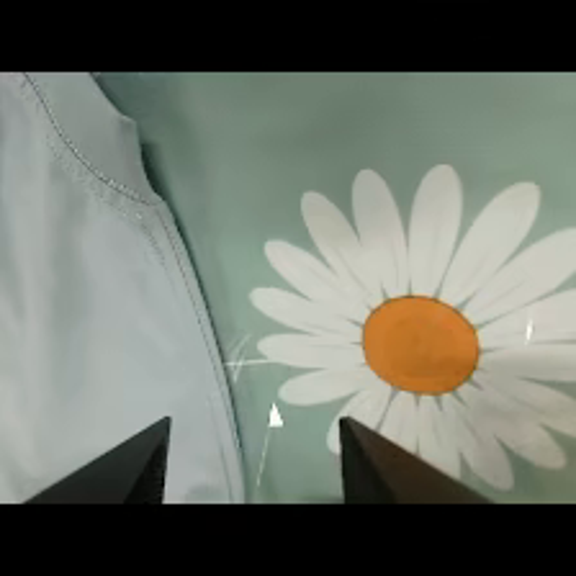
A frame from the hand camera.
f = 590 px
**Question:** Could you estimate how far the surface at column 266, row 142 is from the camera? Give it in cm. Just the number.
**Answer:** 19.8

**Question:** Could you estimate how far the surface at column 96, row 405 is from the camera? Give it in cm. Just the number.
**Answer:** 30.7

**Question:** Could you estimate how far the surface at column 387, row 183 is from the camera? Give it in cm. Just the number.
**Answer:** 18.8

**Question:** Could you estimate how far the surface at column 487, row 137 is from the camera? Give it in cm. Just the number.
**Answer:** 17.1

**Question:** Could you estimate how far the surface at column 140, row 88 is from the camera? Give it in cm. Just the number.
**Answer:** 20.7

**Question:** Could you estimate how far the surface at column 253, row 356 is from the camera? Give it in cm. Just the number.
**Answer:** 24.9

